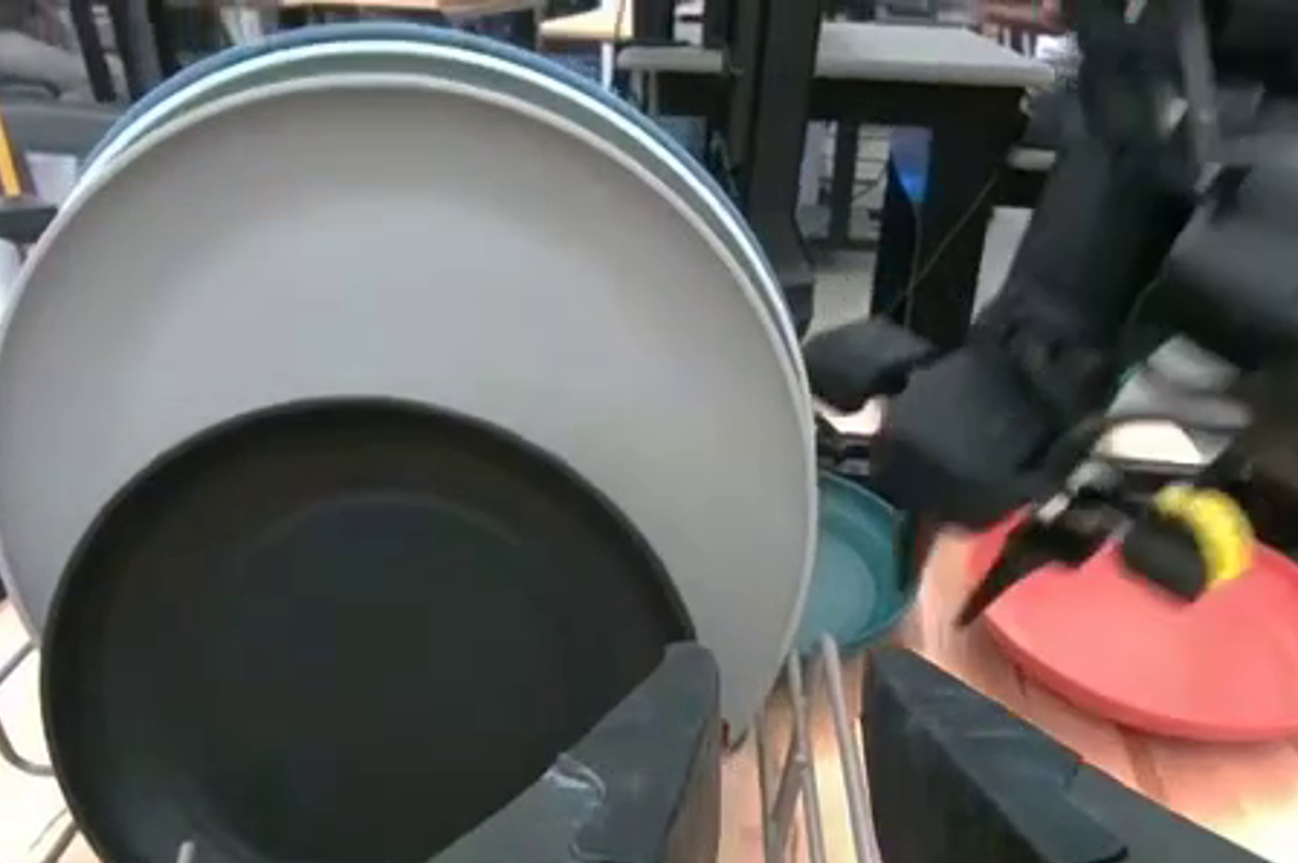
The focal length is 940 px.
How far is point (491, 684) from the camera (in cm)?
29.2
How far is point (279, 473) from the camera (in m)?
0.275
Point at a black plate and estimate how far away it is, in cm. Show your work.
Position in the image: (363, 612)
Edge pixels: (77, 814), (562, 467)
Size in pixels = sqrt((562 - 77)**2 + (814 - 467)**2) = 596 px
True size ~ 17.5 cm
Distance from the camera = focal length * true size / size in pixels = 940 * 17.5 / 596 = 27.6 cm
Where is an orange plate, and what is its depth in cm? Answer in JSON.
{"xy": [1232, 667], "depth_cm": 47.3}
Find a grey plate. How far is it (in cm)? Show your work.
Position in the image: (375, 233)
Edge pixels: (6, 315), (808, 436)
Size in pixels = sqrt((808 - 6)**2 + (436 - 315)**2) = 811 px
True size ~ 24.3 cm
Distance from the camera = focal length * true size / size in pixels = 940 * 24.3 / 811 = 28.2 cm
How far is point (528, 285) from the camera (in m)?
0.280
